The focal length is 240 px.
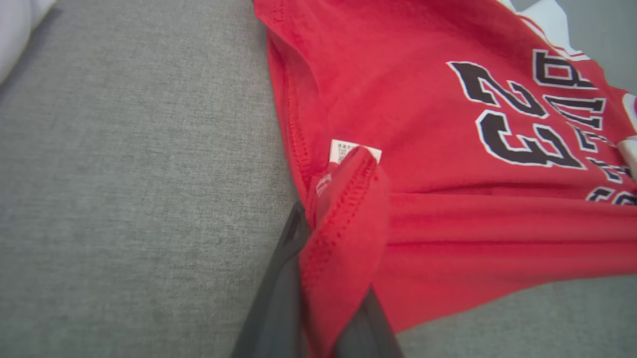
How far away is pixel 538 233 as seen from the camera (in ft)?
0.424

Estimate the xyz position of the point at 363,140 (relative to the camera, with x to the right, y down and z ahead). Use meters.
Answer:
(0.024, -0.027, 0.133)

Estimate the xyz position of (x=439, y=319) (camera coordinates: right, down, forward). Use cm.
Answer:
(5.7, 6.0, 11.3)

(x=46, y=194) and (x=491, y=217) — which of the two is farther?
(x=491, y=217)

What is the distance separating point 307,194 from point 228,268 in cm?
4.4

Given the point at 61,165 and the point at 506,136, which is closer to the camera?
the point at 61,165

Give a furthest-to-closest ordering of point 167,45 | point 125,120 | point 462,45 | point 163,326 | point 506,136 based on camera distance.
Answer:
1. point 462,45
2. point 506,136
3. point 167,45
4. point 125,120
5. point 163,326

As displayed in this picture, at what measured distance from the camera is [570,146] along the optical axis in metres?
0.165

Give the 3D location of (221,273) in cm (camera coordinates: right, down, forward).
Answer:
(-3.8, 3.3, 9.6)

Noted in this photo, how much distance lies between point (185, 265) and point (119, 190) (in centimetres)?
4.2

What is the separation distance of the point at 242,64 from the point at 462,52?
166 mm

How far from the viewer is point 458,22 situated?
0.190m

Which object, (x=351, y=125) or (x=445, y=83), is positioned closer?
(x=351, y=125)

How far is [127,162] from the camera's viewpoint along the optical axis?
10.3 centimetres

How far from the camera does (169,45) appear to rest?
0.444ft

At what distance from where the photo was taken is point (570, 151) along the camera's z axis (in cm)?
16.2

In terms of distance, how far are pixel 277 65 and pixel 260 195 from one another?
8.2 centimetres

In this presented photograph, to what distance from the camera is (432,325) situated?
11.0cm

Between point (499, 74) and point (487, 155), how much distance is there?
0.311 feet

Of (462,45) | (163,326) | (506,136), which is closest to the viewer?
(163,326)

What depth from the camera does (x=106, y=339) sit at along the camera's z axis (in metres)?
0.081

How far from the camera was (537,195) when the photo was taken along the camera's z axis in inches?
5.71

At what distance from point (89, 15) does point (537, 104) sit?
0.314 metres
